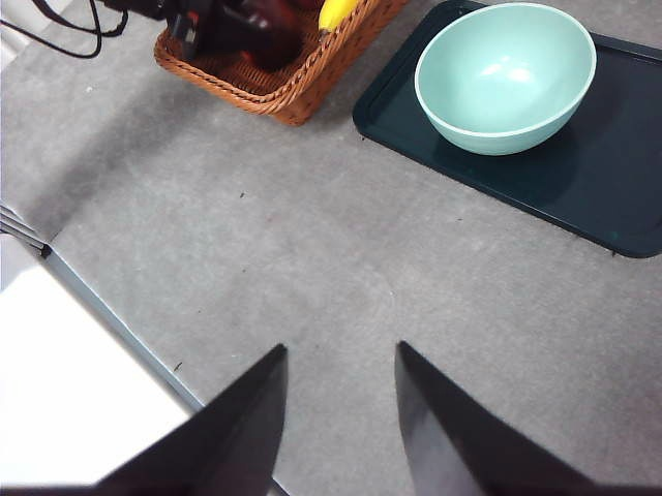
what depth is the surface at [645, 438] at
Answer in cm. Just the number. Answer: 26.3
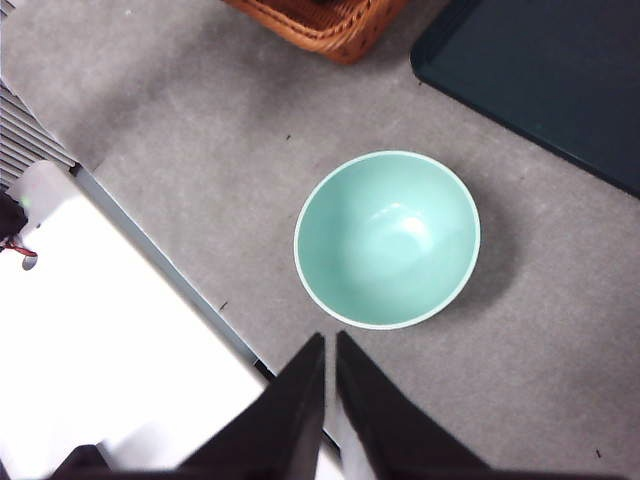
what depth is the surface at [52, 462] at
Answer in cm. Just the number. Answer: 37.1
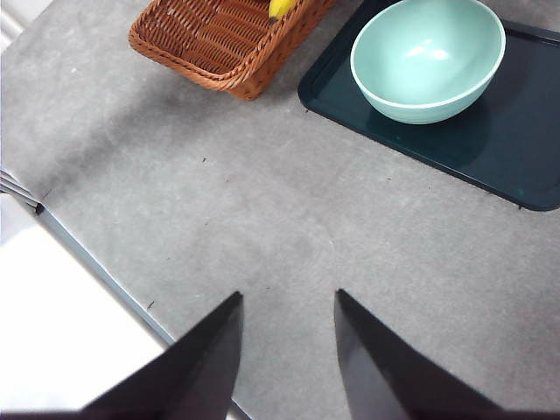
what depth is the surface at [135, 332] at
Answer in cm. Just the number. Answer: 36.9
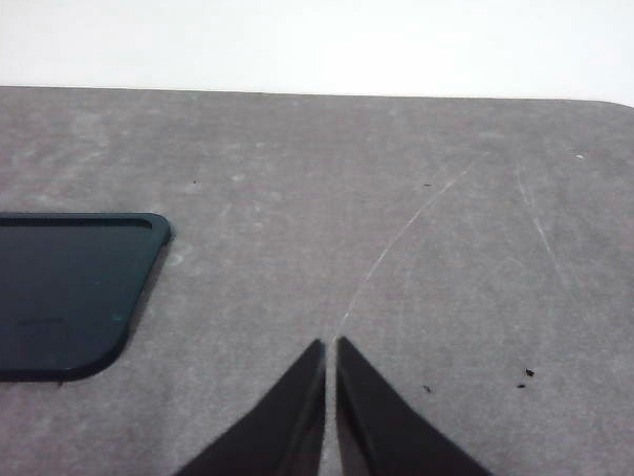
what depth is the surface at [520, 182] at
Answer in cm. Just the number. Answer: 47.4
